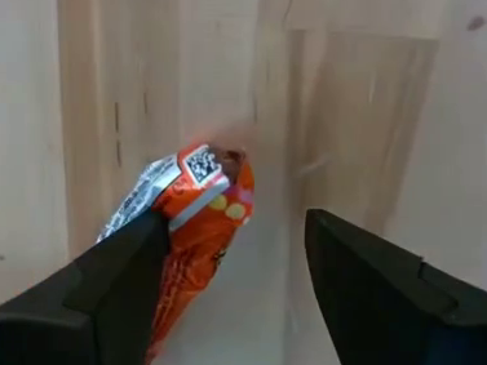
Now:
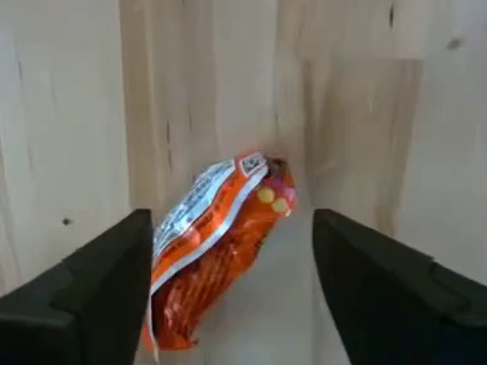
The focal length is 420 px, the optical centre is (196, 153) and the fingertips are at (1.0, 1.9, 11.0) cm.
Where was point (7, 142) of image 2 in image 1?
out of view
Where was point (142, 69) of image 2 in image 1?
[84, 32]
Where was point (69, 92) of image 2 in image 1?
out of view
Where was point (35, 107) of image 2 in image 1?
out of view
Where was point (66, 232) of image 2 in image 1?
out of view
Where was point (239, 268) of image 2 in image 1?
[194, 287]
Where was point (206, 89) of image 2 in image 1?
[167, 63]
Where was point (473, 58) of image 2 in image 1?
out of view
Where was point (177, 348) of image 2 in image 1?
out of view
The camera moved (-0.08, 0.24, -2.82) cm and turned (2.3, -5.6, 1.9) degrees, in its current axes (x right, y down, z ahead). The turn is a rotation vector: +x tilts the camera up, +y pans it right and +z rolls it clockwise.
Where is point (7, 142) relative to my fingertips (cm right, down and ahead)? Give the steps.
Match in image 1: out of view, so can't triangulate
Estimated depth ~ 14.0 cm
Right of the camera = (x - centre x) * depth / focal length = (7 - 196) * 14.0 / 420 = -6.3 cm
Down from the camera = (y - centre y) * depth / focal length = (142 - 153) * 14.0 / 420 = -0.4 cm
From the fingertips = (right, down, depth) - fingertips = (-6.3, -0.4, 14.0) - (1.0, 1.9, 11.0) = (-7.3, -2.3, 3.0) cm
Would the fingertips close on that exact spot? no
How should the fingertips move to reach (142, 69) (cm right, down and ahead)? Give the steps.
Match in image 1: (84, 32)
Lens distortion: small
With the camera's turn undone = (84, 32) rotated by (-2.3, 5.6, -1.9) degrees = (124, 55)
Shift in x = 124 - 142 = -18 px
Pixels from centre = 124 - 196 = -72 px
Depth = (focal length * move right - pixels from centre * move ahead) / shift = (420 * (-0.08) - (-72) * (-2.82)) / (-18) = (-33.6 - 203.04) / (-18) = -236.64 / (-18) = 13.1 cm
Right of the camera = (x - centre x) * depth / focal length = (142 - 196) * 13.1 / 420 = -1.7 cm
Down from the camera = (y - centre y) * depth / focal length = (69 - 153) * 13.1 / 420 = -2.6 cm
From the fingertips = (right, down, depth) - fingertips = (-1.7, -2.6, 13.1) - (1.0, 1.9, 11.0) = (-2.7, -4.5, 2.1) cm
Would the fingertips close on that exact spot? no
